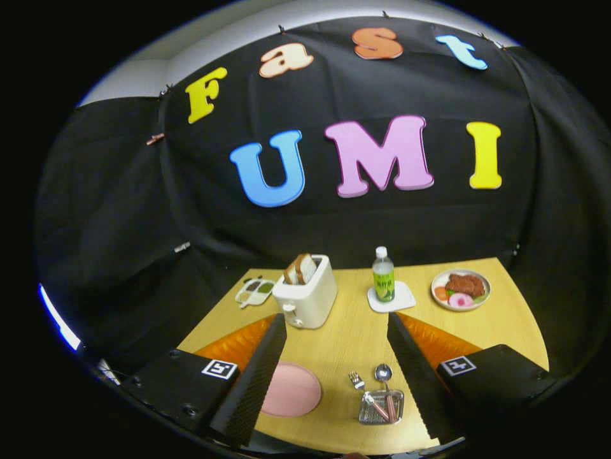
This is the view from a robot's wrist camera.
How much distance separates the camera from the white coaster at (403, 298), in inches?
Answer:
22 inches
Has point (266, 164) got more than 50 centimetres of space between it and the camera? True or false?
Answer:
true
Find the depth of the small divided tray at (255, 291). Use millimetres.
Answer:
805 millimetres
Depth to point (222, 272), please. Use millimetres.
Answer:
1143 millimetres
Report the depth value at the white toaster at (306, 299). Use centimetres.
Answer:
50 centimetres
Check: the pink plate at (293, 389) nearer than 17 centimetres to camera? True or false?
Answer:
false
